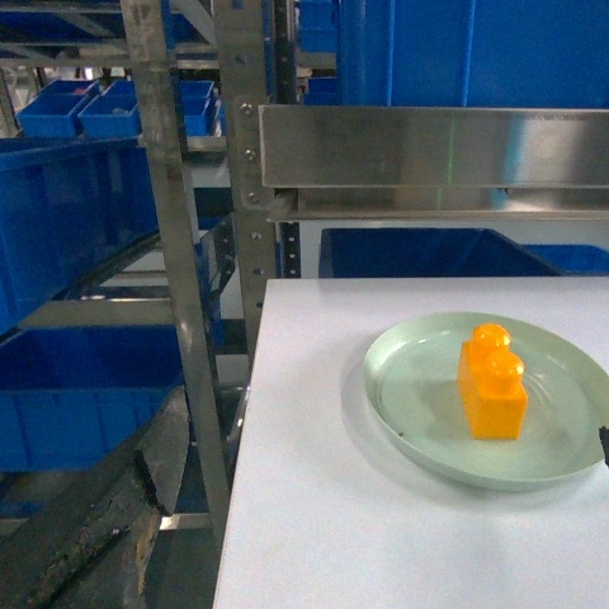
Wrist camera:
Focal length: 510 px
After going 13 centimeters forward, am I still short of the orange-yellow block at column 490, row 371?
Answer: Yes
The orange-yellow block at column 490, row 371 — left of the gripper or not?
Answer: No
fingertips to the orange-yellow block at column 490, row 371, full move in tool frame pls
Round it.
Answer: It's 0.08 meters to the right, 0.12 meters down and 0.18 meters forward in the gripper's frame.
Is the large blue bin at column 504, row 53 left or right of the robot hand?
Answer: The answer is right.
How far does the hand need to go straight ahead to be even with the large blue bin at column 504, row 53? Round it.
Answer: 0.41 meters more.
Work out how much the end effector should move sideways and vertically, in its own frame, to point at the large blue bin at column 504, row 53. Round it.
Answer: To center the large blue bin at column 504, row 53 on the tool axis, the gripper moves 0.13 meters to the right and 0.04 meters up.
